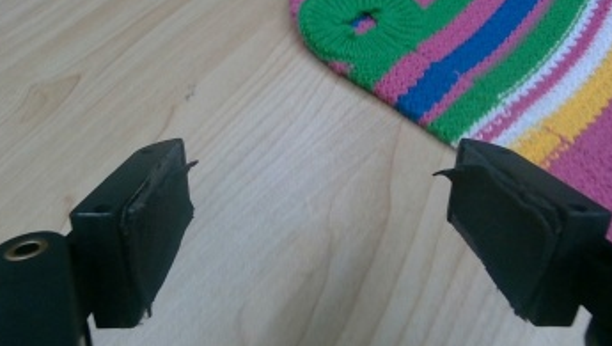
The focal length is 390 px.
Question: is the green-ringed armhole at (360, 22) more distant from the lens than the spot at pixel (133, 291)
Yes or no?
Answer: Yes.

Question: Estimate, in the real 3D scene, the distance from the spot at pixel (504, 34) to the green-ringed armhole at (360, 22). I need it in cm.
Answer: Around 7.4 cm.

Question: Depth estimate for the spot at pixel (504, 34), please. I need it in cm.
Answer: Around 19.9 cm.

Question: Seen from the camera, which is farther off, the spot at pixel (16, 82) or the spot at pixel (589, 133)?
Answer: The spot at pixel (16, 82).

